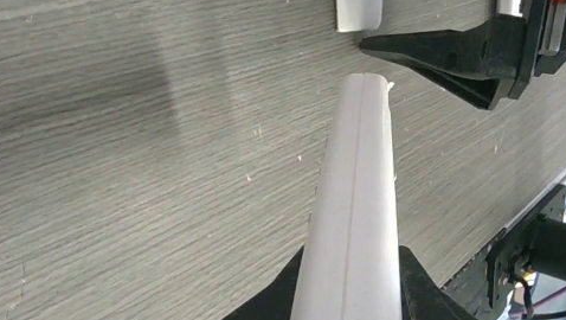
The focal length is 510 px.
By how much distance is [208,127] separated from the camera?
233 mm

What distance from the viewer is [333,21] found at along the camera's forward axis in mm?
272

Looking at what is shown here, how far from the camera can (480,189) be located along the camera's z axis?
1.446 feet

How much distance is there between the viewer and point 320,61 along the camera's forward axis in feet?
0.89

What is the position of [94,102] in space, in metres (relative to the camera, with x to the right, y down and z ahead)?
(-0.067, -0.020, 0.198)

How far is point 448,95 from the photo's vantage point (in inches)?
14.59

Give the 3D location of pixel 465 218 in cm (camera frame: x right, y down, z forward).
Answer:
(16.2, 5.2, 43.2)

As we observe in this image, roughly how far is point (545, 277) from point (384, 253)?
566mm

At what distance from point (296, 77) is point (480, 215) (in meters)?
0.27

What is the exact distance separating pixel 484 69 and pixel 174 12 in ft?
0.42

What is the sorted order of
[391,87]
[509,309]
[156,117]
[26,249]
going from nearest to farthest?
[26,249], [156,117], [391,87], [509,309]

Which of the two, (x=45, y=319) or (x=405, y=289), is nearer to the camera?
(x=405, y=289)

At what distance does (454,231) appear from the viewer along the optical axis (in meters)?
0.42

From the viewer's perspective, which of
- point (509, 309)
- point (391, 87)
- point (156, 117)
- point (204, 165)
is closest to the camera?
point (156, 117)

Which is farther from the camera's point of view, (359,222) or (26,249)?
(26,249)

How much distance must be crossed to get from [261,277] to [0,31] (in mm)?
160

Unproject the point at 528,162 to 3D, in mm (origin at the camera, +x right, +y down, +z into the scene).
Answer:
(262, 2, 514)

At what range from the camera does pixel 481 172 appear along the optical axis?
0.44m

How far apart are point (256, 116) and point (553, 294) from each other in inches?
19.50

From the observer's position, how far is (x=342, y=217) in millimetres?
92

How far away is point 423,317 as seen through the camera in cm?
8.4

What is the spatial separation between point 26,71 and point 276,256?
14.9cm

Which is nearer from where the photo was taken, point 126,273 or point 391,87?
point 126,273
